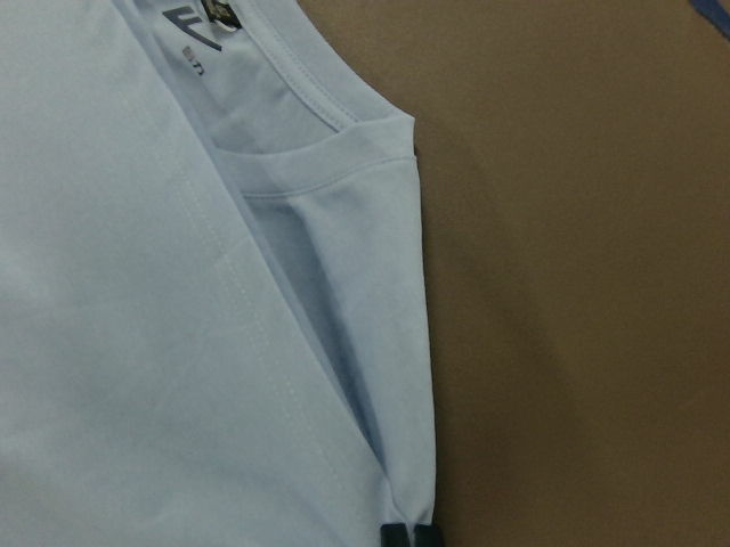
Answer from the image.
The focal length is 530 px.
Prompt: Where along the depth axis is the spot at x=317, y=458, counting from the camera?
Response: That's 17.6 cm.

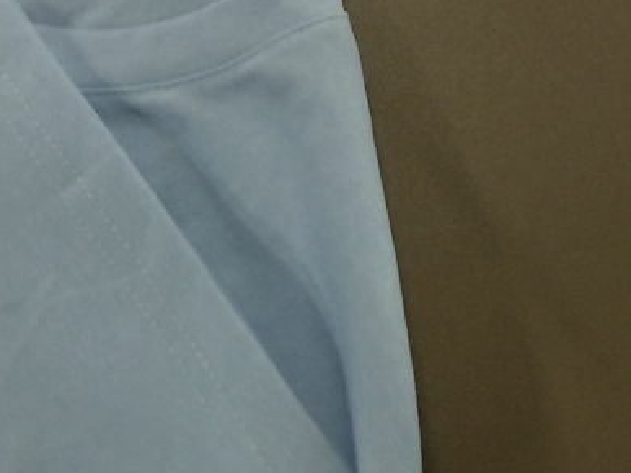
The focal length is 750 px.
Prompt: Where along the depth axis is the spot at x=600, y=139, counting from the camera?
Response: That's 18.9 cm.

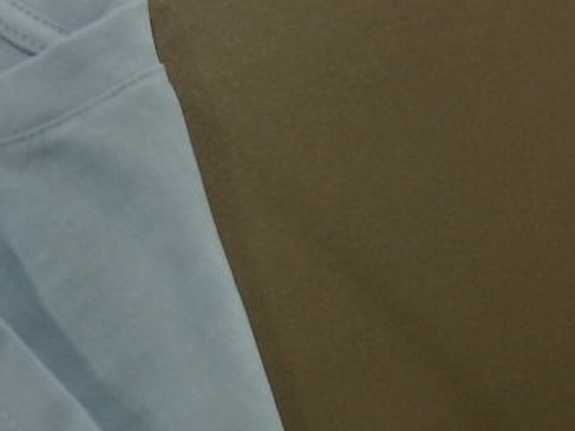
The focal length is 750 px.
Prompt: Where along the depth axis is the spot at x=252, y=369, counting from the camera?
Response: That's 16.7 cm.

